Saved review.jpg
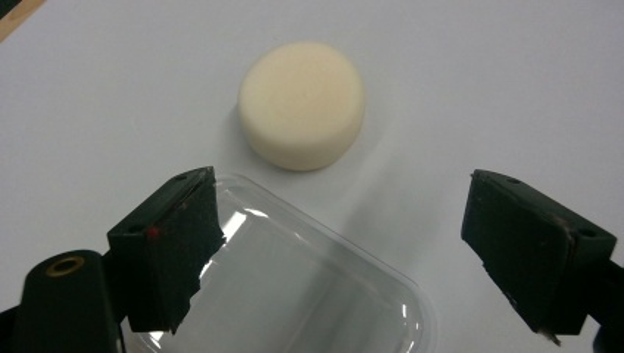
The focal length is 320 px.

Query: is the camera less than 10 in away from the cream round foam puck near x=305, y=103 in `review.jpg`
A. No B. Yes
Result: B
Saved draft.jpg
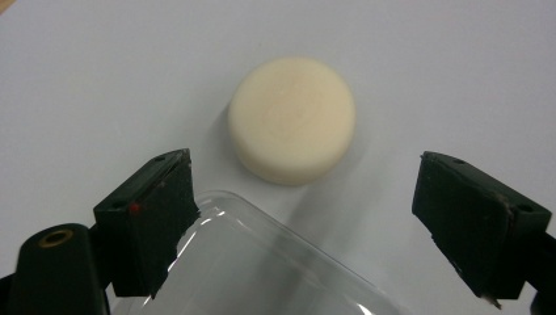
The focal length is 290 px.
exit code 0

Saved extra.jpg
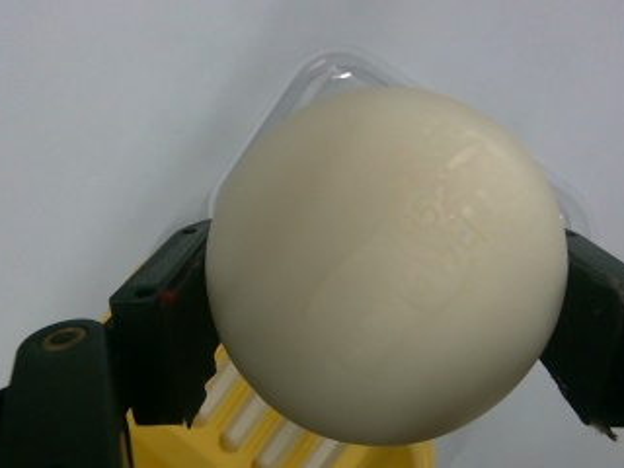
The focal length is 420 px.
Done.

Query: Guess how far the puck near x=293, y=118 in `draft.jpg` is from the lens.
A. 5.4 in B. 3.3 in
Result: A
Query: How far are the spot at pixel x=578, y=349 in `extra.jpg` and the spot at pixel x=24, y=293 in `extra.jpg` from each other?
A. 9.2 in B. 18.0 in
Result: A
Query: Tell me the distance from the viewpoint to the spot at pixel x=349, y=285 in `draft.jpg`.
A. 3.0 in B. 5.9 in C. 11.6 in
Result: B
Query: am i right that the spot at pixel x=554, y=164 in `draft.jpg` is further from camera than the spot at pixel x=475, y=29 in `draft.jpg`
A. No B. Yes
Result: A
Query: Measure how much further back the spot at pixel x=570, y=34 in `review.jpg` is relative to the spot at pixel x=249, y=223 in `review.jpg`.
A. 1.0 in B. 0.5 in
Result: A
